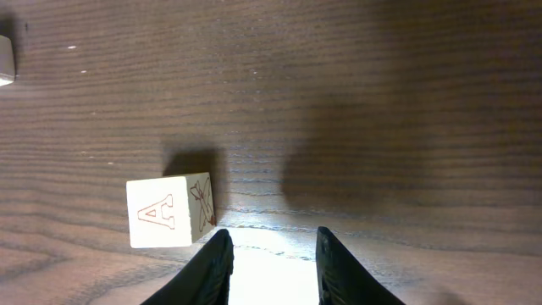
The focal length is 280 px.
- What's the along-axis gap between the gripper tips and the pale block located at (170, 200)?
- Close to 2.7 centimetres.
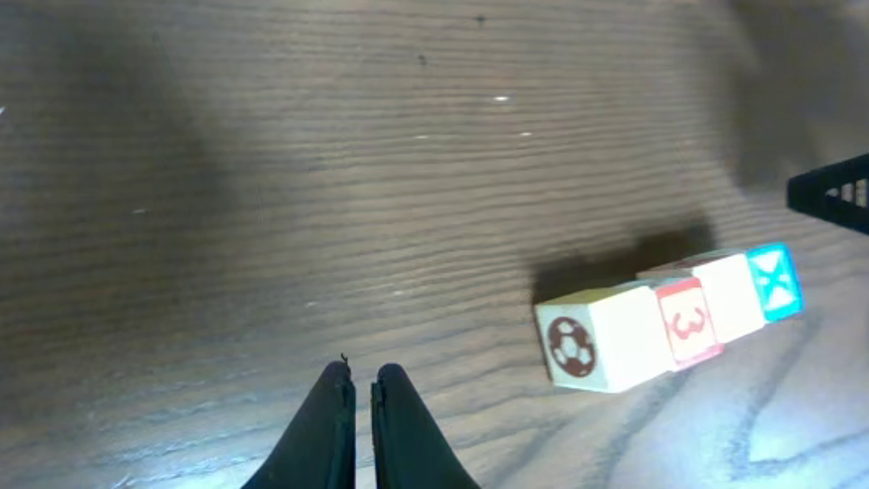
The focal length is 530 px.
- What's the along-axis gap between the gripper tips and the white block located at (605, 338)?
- Close to 6.9 centimetres.
